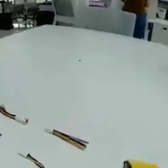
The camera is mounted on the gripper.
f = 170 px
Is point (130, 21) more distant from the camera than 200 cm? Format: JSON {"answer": false}
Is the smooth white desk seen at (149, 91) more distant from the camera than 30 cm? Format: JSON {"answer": true}
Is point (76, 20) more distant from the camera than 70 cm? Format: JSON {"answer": true}
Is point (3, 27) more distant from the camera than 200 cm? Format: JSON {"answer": true}
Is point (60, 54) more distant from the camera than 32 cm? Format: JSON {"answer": true}
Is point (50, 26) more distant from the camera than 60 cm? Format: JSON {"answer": true}
